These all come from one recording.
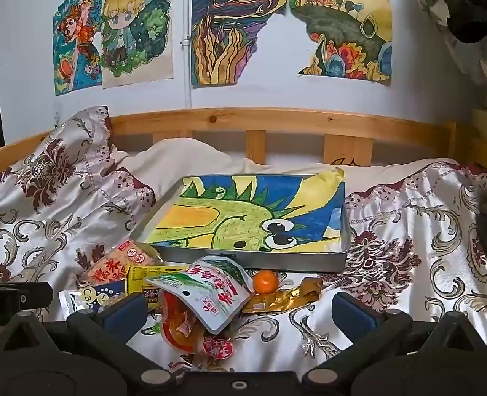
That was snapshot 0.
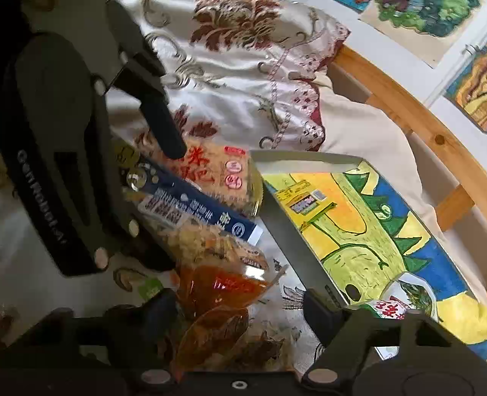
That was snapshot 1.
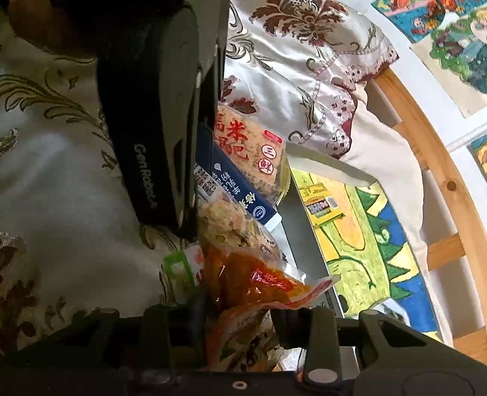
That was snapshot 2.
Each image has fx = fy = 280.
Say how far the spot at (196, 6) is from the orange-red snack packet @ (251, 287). 117 mm
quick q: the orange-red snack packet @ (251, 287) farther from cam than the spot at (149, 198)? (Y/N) Y
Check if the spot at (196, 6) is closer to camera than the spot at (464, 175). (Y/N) Y
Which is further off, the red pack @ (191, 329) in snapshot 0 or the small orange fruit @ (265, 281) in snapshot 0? The small orange fruit
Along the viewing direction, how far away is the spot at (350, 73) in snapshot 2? 525 mm
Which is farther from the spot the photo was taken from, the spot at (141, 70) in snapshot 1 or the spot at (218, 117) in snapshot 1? The spot at (218, 117) in snapshot 1
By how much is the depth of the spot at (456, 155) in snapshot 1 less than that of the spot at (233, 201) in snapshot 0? 187 mm
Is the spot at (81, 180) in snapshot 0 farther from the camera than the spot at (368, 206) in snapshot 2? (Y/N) Y
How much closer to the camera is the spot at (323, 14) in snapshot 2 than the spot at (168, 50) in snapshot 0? 321 mm
